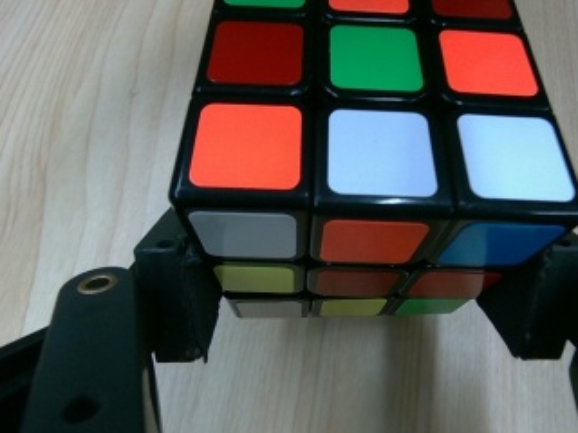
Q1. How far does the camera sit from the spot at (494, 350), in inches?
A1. 4.5 inches

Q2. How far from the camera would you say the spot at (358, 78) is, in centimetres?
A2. 6.7 centimetres

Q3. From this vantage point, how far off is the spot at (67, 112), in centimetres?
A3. 17.0 centimetres

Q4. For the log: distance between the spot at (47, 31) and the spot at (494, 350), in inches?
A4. 9.1 inches

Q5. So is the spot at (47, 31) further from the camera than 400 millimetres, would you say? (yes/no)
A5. no

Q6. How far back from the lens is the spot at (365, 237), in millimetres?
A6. 64 millimetres

